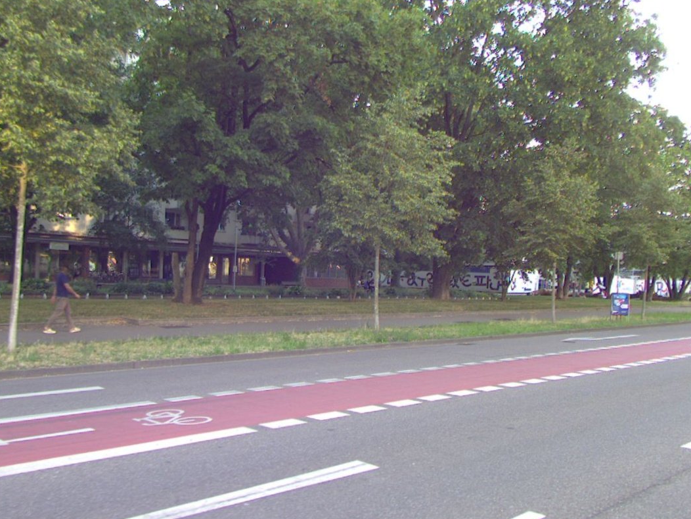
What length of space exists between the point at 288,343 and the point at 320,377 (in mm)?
4214

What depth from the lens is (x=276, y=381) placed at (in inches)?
384

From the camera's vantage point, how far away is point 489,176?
27.9m

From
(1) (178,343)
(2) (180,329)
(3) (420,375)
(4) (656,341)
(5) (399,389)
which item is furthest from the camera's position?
(4) (656,341)

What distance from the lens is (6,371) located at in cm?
950

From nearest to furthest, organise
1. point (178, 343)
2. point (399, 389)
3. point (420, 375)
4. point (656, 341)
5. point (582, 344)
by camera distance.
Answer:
point (399, 389)
point (420, 375)
point (178, 343)
point (582, 344)
point (656, 341)

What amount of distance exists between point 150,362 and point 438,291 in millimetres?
23686

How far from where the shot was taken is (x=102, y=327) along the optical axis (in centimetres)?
1620

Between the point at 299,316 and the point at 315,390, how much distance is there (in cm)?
1296

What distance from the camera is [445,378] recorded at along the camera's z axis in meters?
10.7

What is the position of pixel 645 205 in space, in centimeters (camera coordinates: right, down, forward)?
(1425, -244, 3383)

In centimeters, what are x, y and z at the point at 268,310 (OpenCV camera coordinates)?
(-268, 167, 2225)

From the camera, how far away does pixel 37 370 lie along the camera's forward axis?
388 inches

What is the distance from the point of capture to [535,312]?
105 feet

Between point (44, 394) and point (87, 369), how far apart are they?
240 cm

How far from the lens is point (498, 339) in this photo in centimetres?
1937

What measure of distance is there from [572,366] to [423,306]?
50.8 feet

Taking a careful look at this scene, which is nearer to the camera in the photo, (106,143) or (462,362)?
(106,143)

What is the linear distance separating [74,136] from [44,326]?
21.0ft

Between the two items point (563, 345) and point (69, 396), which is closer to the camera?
point (69, 396)

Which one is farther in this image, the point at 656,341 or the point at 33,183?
the point at 656,341

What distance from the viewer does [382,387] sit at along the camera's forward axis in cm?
958

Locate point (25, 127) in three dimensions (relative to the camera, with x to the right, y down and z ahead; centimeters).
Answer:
(-513, -204, 999)
